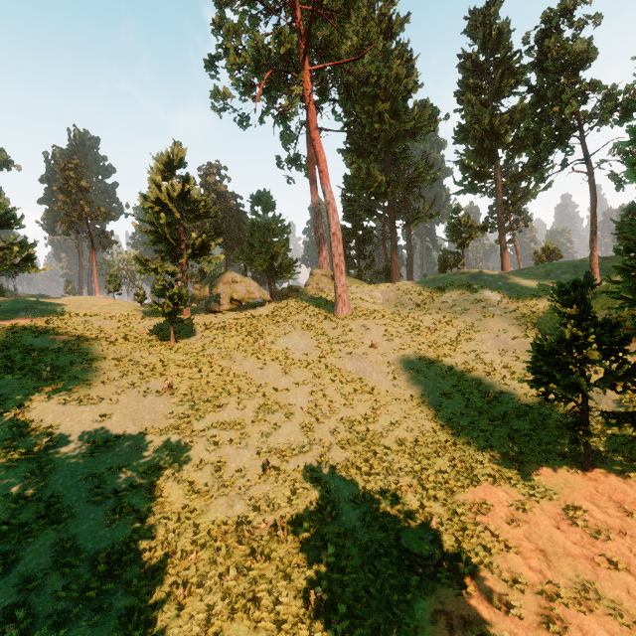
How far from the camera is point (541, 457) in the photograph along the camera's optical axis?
1565 centimetres

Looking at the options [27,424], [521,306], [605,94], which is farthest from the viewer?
[521,306]

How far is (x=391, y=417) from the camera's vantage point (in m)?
18.7

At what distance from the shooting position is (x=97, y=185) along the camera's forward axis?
7600 cm

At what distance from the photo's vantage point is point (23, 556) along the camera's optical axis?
9734mm

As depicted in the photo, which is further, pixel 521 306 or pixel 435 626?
pixel 521 306

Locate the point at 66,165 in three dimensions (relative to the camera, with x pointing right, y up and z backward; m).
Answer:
(-43.45, 26.31, -54.84)

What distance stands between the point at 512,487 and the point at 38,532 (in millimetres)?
18222

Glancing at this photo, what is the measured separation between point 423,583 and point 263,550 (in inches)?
219

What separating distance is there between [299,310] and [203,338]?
10.2 m

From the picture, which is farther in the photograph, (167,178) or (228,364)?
(167,178)

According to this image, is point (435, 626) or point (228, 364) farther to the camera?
point (228, 364)

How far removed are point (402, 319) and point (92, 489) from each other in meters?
25.7

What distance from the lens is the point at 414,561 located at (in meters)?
11.0

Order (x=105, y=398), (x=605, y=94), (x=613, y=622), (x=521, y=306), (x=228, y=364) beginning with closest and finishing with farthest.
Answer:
1. (x=613, y=622)
2. (x=105, y=398)
3. (x=228, y=364)
4. (x=605, y=94)
5. (x=521, y=306)

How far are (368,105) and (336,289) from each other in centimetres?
3394

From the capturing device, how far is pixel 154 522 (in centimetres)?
1205

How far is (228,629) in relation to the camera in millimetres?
8938

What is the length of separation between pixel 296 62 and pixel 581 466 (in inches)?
1782

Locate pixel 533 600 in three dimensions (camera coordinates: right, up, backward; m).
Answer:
(6.55, -8.61, -9.69)

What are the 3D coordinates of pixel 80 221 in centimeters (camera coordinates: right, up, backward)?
(-4111, 1681, -5516)

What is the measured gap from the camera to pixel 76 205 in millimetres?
53812

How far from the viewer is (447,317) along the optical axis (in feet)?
98.2
